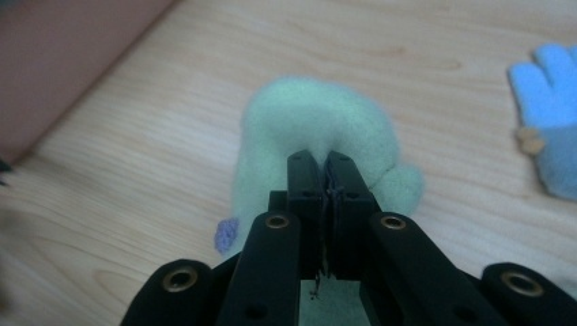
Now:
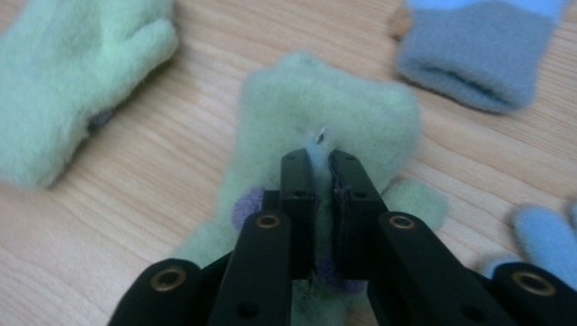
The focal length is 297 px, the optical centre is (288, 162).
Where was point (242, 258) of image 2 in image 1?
on the gripper
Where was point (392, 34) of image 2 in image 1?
[521, 149]
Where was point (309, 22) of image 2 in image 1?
[445, 145]
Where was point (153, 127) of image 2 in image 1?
hidden
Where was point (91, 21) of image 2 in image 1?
hidden
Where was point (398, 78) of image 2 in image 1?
[541, 191]
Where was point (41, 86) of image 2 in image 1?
hidden
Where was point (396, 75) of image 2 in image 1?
[539, 188]
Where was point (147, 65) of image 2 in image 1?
hidden
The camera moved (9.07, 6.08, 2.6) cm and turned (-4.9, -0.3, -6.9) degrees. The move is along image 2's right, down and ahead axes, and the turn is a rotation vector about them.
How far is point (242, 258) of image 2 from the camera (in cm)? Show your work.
In image 1: it moves with the camera, so can't triangulate
Estimated depth ≈ 5.7 cm
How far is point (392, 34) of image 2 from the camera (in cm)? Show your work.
In image 1: (521, 149)
Lens distortion: small
With the camera's turn undone = (521, 149) rotated by (4.9, 0.3, 6.9) degrees = (526, 152)
Shift in x = 526 - 392 = 134 px
Pixels from centre = 526 - 288 = 238 px
Depth = (focal length * move right - pixels from centre * move ahead) / shift = (297 * 9.07 - 238 * 2.6) / 134 = (2693.79 - 618.8) / 134 = 2074.99 / 134 = 15.5 cm
